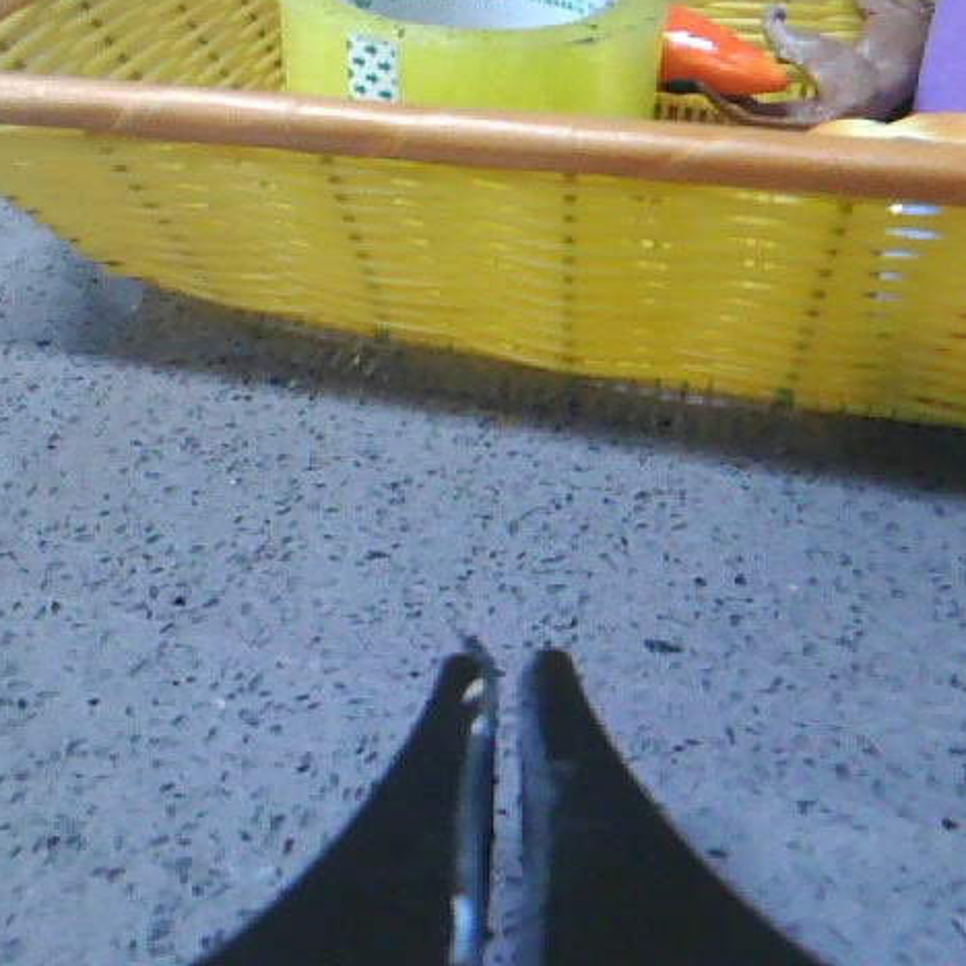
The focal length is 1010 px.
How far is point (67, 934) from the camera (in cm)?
13.7
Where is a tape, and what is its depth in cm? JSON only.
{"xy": [473, 42], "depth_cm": 25.1}
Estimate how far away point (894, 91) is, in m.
0.335
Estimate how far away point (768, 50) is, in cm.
37.0
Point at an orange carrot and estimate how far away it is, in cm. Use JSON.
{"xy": [702, 52], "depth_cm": 33.9}
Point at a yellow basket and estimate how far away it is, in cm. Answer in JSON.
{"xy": [927, 283], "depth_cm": 17.5}
